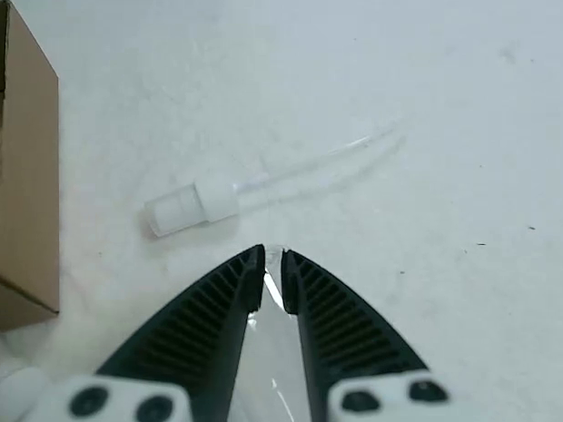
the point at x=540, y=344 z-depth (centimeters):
16.2
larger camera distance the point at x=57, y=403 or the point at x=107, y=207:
point at x=107, y=207
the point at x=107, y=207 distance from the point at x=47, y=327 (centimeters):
6.0
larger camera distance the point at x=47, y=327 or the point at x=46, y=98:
point at x=46, y=98
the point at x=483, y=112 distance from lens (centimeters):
22.7
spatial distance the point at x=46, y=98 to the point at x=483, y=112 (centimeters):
23.7
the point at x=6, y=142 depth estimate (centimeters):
16.2
